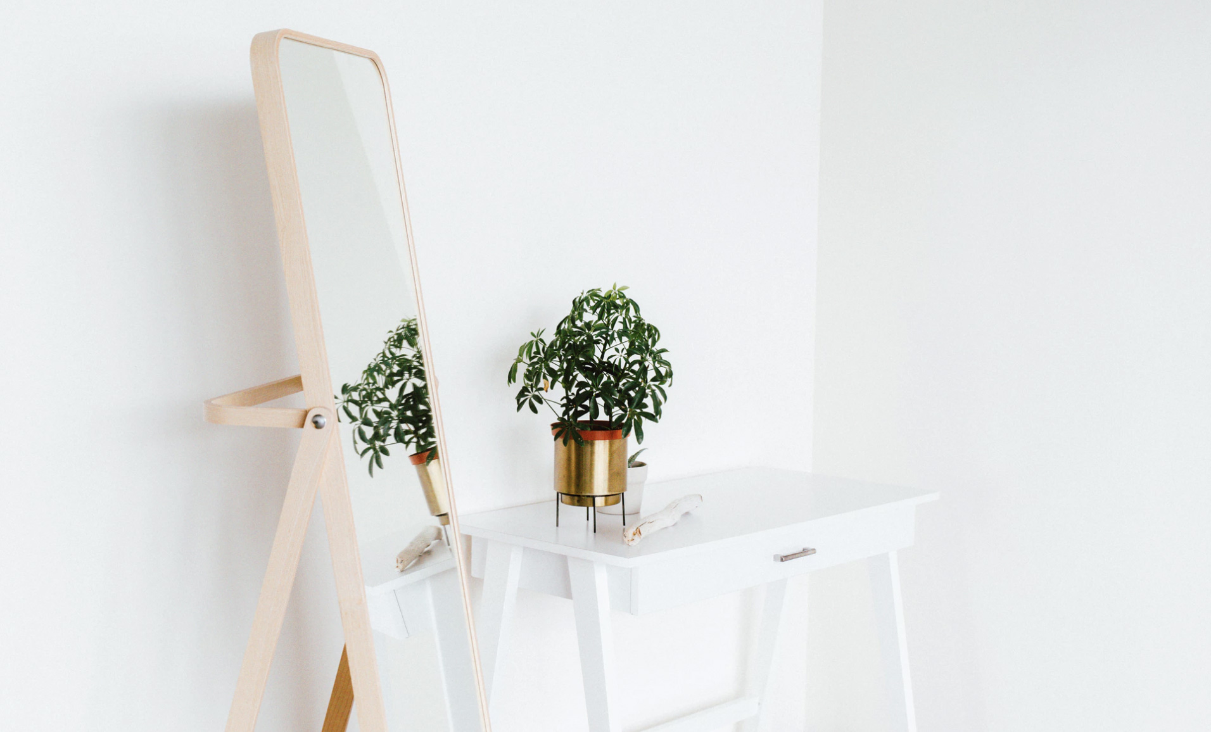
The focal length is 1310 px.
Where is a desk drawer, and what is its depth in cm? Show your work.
Location: (766, 556)
Opposite edges: (615, 608), (911, 520)
Size in pixels = √((911 - 615)² + (608 - 520)²) = 309 px
Physical size ≈ 59.2 cm
Distance = focal length × physical size / size in pixels = 1310 × 59.2 / 309 = 251.0 cm
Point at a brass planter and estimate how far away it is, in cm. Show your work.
Location: (591, 467)
Opposite edges: (577, 504), (607, 422)
Size in pixels = √((607 - 577)² + (504 - 422)²) = 87 px
Physical size ≈ 16.4 cm
Distance = focal length × physical size / size in pixels = 1310 × 16.4 / 87 = 246.9 cm
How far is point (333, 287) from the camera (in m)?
1.93
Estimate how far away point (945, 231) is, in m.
3.06
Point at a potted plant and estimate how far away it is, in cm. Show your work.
Location: (593, 391)
Opposite edges: (584, 504), (605, 289)
Size in pixels = √((605 - 584)² + (504 - 289)²) = 216 px
Physical size ≈ 41.0 cm
Distance = focal length × physical size / size in pixels = 1310 × 41.0 / 216 = 248.7 cm
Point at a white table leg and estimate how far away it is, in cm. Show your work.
Location: (496, 608)
Opposite edges: (489, 712), (505, 543)
Size in pixels = √((505 - 489)² + (712 - 543)²) = 170 px
Physical size ≈ 32.5 cm
Distance = focal length × physical size / size in pixels = 1310 × 32.5 / 170 = 250.4 cm
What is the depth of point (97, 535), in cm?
207.9
